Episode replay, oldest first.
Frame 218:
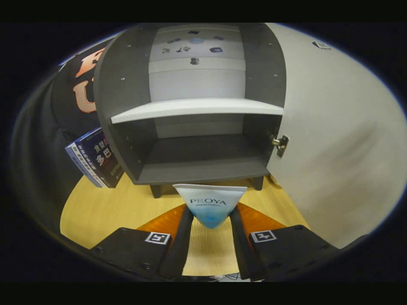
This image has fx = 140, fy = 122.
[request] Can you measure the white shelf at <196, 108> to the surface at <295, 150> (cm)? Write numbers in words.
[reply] Twenty-six centimetres
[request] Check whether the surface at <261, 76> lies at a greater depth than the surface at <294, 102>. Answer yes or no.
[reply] Yes
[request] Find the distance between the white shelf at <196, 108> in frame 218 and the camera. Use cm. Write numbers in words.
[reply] Twenty-four centimetres
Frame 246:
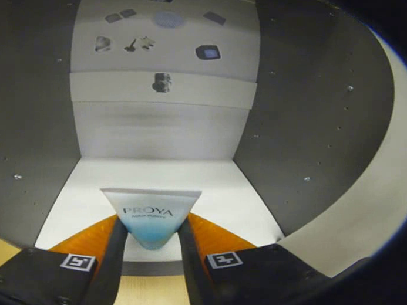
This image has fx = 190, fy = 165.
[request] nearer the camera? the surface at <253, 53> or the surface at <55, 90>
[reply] The surface at <55, 90>
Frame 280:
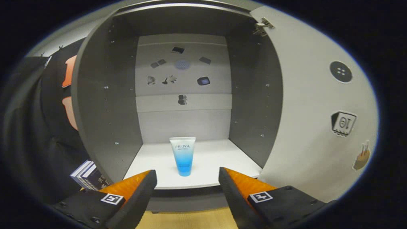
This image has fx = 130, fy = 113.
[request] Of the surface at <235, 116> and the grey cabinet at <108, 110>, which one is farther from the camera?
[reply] The surface at <235, 116>
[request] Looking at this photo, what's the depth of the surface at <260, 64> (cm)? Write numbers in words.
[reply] Thirty centimetres
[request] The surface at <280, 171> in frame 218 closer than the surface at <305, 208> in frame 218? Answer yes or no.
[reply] No
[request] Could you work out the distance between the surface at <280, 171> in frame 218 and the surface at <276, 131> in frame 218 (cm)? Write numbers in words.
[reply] Fourteen centimetres
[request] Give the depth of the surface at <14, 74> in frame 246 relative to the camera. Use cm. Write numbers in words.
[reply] Twelve centimetres
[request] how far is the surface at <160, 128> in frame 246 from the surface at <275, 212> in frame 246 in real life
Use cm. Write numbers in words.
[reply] Twenty-nine centimetres
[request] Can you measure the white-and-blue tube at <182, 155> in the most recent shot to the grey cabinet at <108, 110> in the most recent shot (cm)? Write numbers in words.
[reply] Twenty centimetres
